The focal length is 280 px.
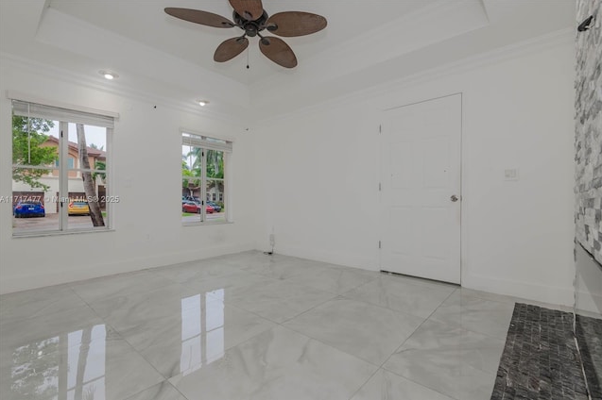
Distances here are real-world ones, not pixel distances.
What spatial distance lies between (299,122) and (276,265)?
246 centimetres

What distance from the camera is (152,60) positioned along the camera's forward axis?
3.59 metres

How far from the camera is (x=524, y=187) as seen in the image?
113 inches

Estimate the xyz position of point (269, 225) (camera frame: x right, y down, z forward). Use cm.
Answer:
(-60, 50, 540)

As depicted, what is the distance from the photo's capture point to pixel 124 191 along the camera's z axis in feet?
12.9

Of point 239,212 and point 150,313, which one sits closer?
point 150,313

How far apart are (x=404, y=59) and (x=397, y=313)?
2.71 metres

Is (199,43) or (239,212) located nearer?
(199,43)

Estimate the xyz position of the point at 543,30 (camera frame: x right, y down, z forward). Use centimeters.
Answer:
(230, -161, 265)

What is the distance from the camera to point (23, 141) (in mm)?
3234

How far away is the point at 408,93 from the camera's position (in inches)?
144

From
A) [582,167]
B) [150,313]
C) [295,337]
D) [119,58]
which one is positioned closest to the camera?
[582,167]

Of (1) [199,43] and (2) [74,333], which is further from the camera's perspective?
(1) [199,43]

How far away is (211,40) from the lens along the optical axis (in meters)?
3.40

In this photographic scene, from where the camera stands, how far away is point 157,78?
3645mm

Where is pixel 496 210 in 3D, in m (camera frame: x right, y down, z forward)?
(2.11, 0.12, 3.02)

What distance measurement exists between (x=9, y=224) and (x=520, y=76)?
5697mm

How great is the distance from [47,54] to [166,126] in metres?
1.56

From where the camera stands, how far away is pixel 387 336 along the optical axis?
2.07 metres

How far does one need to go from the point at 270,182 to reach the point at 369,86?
2.48 m

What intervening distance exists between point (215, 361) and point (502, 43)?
3857 mm

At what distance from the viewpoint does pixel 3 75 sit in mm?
3049

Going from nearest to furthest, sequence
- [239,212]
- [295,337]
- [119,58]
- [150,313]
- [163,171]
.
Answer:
[295,337]
[150,313]
[119,58]
[163,171]
[239,212]
